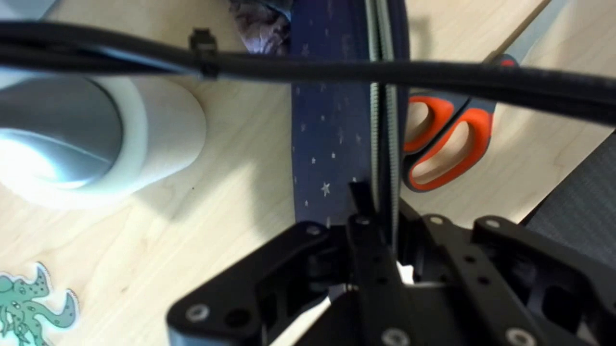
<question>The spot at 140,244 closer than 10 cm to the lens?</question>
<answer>no</answer>
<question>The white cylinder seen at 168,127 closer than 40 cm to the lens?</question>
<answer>yes</answer>
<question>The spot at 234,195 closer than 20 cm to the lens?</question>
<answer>no</answer>
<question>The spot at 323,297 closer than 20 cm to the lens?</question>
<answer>yes</answer>
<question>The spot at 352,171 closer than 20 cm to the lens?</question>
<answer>yes</answer>
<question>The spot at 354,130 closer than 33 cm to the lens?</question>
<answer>yes</answer>
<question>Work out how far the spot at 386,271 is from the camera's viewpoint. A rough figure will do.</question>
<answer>Roughly 9 cm from the viewpoint.</answer>
